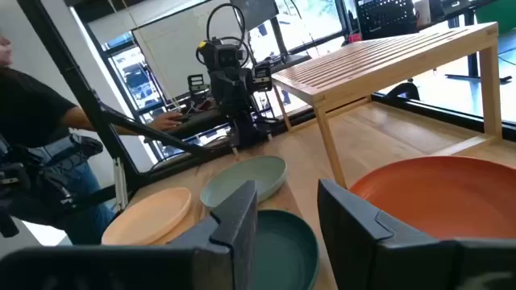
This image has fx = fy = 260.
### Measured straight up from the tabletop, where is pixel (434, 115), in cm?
0.0

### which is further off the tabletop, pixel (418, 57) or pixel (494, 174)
pixel (418, 57)

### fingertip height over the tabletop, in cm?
19.7

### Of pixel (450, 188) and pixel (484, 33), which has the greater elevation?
pixel (484, 33)

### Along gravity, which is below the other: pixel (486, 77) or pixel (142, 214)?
pixel (142, 214)

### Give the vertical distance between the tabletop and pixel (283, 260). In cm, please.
1.7

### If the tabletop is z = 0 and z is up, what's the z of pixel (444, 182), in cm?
1.9

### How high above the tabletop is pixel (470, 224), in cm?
1.6

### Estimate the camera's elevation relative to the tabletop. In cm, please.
25.5

